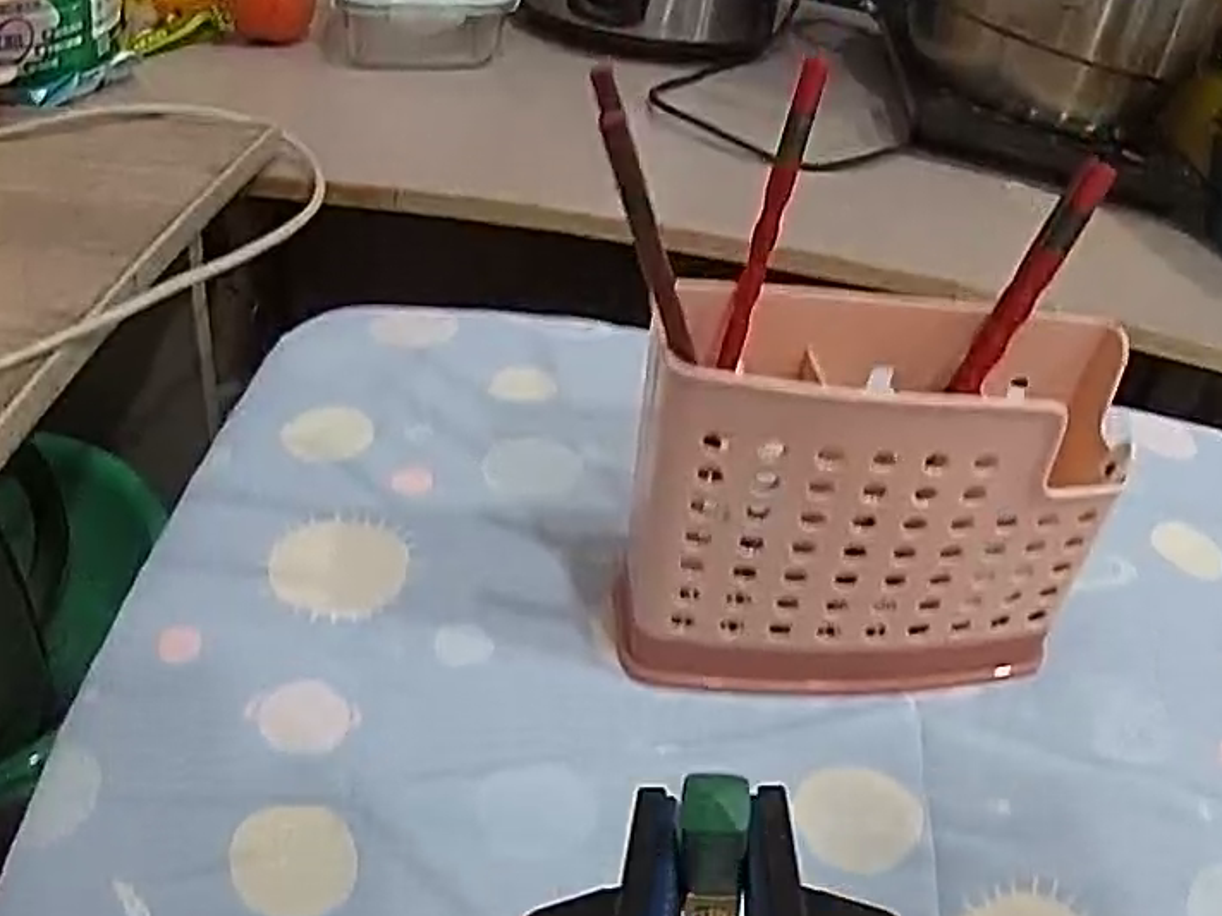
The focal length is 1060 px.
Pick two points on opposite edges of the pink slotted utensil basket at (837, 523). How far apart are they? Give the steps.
Physical span ≈ 15.7 cm
Opposite edges: (858, 691), (893, 298)
Span in the image = √((893 − 858)² + (691 − 298)²) = 395 px
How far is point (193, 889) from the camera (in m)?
0.314
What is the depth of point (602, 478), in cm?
50.4
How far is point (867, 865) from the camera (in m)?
0.368
